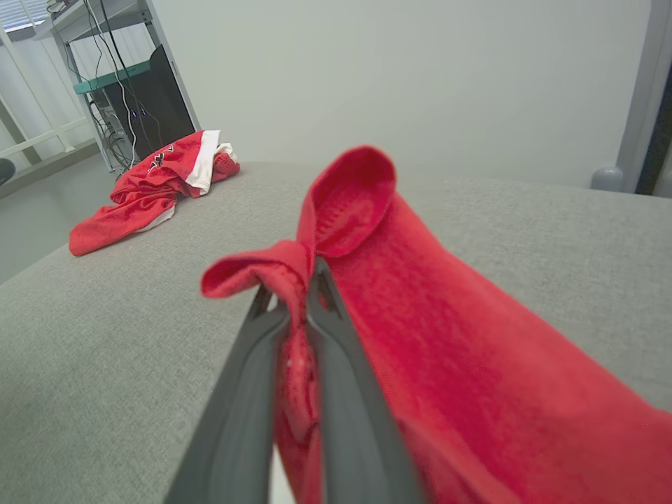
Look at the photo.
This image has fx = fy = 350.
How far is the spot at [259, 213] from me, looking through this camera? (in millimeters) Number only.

356

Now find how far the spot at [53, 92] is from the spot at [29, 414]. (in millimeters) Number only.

3140

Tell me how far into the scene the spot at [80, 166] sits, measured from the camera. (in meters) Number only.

2.268

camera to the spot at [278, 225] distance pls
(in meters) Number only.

0.326

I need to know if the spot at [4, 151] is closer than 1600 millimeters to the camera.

nope

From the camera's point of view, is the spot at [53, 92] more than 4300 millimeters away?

nope

